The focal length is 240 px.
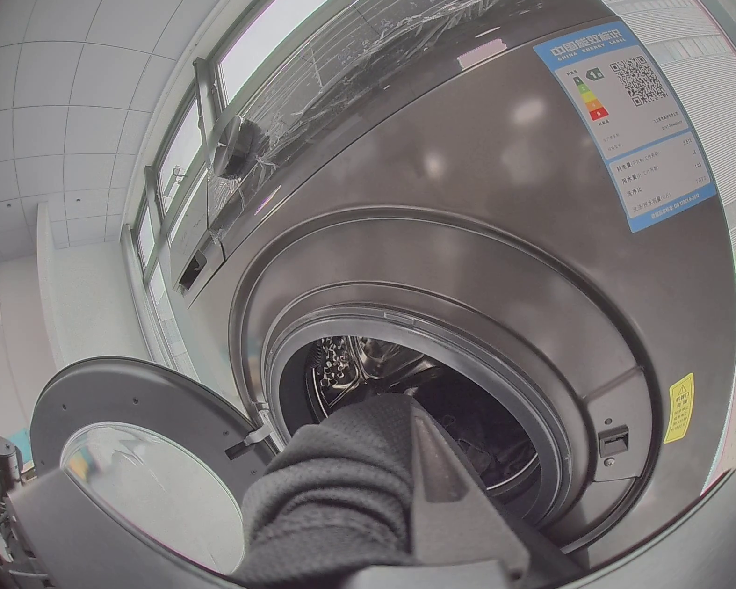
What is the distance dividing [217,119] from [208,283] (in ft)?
6.104

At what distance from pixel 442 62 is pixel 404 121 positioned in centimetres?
4.1

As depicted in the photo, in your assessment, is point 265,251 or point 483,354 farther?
point 265,251

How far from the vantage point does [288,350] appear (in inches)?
9.03

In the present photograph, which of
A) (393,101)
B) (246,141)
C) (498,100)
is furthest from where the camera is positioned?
(246,141)

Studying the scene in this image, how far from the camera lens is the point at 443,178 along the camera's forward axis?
11.7cm

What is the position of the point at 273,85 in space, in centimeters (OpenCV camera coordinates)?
(-8.9, -18.1, 16.4)

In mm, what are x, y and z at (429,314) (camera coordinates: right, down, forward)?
(39, 13, 151)

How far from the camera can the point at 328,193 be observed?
0.157m

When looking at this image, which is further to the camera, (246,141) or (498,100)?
(246,141)

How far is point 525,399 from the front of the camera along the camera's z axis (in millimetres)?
127

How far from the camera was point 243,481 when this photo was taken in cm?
26.7

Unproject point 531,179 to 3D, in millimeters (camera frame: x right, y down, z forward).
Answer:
(79, -55, 94)

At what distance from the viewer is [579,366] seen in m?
0.107

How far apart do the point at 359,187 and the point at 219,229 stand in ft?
0.573

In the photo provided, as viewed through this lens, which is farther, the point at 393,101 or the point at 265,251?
the point at 265,251

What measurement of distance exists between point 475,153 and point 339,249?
0.107 m

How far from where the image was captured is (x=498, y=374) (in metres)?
0.133

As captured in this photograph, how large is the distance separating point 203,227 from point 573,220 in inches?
12.96

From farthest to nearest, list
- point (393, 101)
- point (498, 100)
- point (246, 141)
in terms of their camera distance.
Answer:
1. point (246, 141)
2. point (393, 101)
3. point (498, 100)

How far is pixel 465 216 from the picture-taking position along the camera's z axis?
117 millimetres

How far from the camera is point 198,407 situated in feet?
0.879

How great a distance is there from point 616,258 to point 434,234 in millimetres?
98
